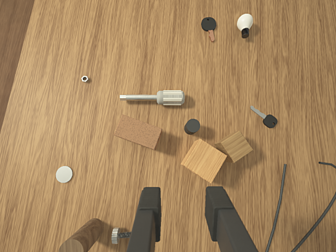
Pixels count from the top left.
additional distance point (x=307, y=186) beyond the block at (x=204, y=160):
40 millimetres
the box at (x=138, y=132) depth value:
240 millimetres
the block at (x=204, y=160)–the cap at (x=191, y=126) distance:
51 millimetres
